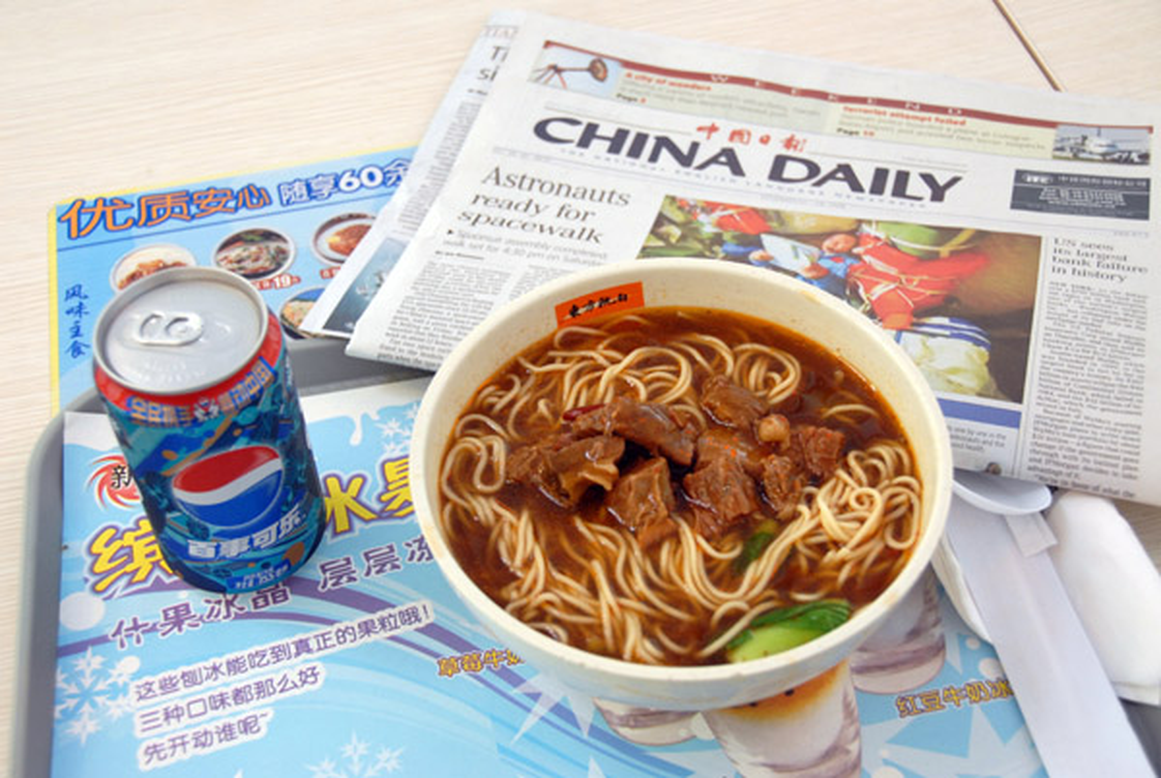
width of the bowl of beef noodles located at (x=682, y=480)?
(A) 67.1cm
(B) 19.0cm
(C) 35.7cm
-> (B)
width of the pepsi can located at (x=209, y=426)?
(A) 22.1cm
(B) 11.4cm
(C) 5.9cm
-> (C)
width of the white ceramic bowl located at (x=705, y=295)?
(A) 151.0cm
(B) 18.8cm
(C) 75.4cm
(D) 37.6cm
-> (B)
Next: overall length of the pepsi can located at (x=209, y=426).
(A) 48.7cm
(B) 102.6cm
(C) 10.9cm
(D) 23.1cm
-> (C)
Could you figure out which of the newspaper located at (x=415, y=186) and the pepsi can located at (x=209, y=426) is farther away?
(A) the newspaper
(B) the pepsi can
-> (A)
